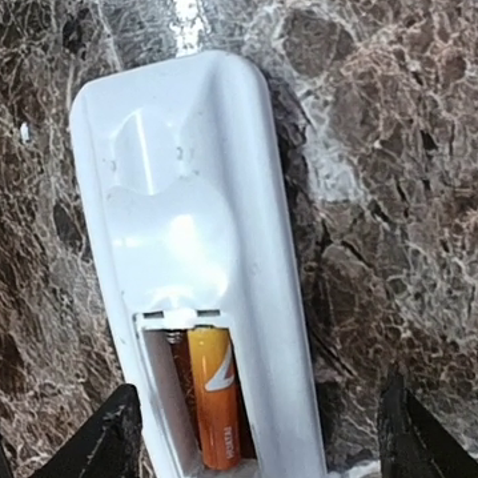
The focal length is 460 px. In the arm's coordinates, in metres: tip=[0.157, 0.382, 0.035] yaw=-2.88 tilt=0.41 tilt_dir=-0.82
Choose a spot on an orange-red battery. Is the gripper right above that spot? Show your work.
Orange-red battery: at (212, 360)
Spot straight below the gripper: (261, 400)
Error right in the image ≈ -0.011 m
Error up in the image ≈ 0.009 m
Image right, in the arm's axes = (cos(yaw), sin(yaw)) = (cos(-2.88), sin(-2.88)) = (-0.966, -0.259)
Image up, in the arm's axes = (-sin(yaw), cos(yaw)) = (0.259, -0.966)
Move = error right × image right + error up × image up = -0.011 × (-0.966, -0.259) + 0.009 × (0.259, -0.966) = (0.013, -0.006) m
Target = tip + move = (0.157, 0.382) + (0.013, -0.006) = (0.170, 0.376) m
Length of the move = √(0.013² + (-0.006)²) = 0.014 m
Lined up (within 0.02 m)? 0.014 < 0.02, so yes
